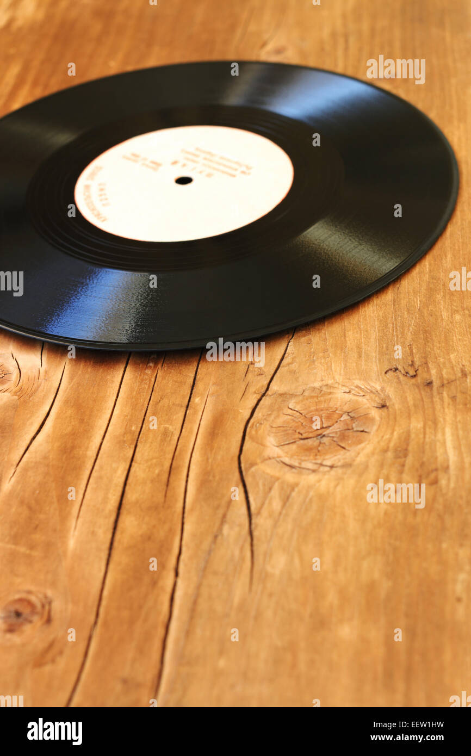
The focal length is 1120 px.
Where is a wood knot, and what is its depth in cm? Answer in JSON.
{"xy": [319, 426], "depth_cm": 41.0}
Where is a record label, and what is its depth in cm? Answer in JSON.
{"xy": [184, 183], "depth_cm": 51.4}
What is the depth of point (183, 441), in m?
0.411
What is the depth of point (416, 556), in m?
0.369
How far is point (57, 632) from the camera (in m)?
0.365
